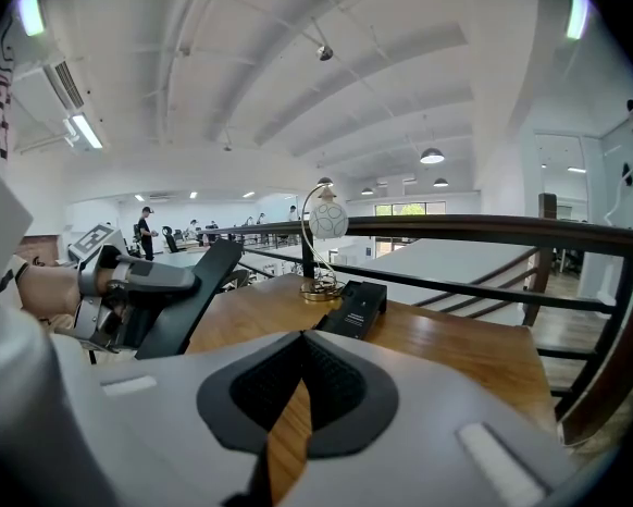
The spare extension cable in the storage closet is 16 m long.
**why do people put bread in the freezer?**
Freezing slows mold and staling, so the bread keeps longer.

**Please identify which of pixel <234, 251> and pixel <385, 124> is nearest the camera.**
Pixel <234, 251>.

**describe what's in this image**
A wrist-camera view of a wooden table with a small lamp and a black object on it, beside a dark railing in a large white room with people in the background.

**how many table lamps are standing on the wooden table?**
There is one table lamp on it.

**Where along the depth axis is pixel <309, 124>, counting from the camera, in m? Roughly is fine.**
4.1 meters.

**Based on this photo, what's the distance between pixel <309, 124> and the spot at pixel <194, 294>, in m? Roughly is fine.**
5.5 meters.

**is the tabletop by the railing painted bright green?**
No, it's brown wood.

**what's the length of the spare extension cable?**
16 m

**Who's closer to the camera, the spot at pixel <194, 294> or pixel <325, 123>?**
The spot at pixel <194, 294>.

